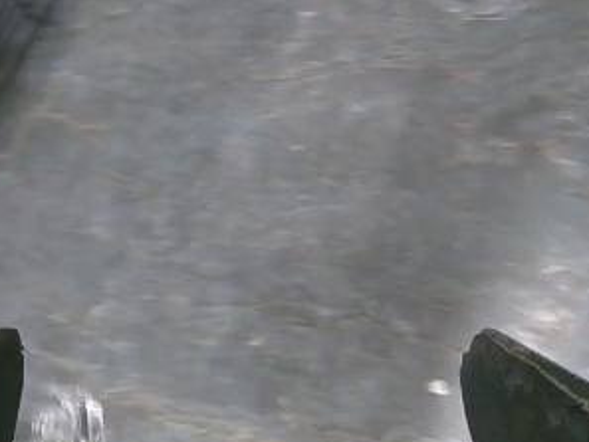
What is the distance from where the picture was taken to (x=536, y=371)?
11.7 cm

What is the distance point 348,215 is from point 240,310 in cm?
7.6

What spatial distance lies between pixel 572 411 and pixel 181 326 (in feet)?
1.066

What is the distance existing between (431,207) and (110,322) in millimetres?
211

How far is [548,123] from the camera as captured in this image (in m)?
0.309

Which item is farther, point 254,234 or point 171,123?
point 171,123

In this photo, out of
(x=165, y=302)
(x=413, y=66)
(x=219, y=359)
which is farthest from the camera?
(x=165, y=302)

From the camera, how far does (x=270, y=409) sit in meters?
0.366

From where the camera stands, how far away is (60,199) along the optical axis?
49.9 centimetres

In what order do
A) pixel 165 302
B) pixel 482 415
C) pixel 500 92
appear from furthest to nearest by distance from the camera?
pixel 165 302, pixel 500 92, pixel 482 415

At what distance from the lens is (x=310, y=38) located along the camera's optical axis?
39.1 centimetres

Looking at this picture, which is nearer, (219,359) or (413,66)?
(413,66)

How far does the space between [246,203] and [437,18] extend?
0.420ft

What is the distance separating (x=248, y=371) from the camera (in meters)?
0.377

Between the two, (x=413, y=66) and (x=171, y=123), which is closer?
(x=413, y=66)

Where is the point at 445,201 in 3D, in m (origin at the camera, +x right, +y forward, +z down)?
(0.063, 0.330, -0.008)

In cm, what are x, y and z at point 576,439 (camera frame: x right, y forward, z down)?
(3.6, 10.0, 2.8)

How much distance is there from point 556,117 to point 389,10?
0.326 ft

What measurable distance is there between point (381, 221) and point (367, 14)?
3.95 inches

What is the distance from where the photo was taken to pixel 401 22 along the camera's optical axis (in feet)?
1.180

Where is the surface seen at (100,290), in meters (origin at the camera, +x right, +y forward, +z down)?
(-0.117, 0.458, 0.042)

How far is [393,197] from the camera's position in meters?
0.345

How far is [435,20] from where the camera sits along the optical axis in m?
0.349
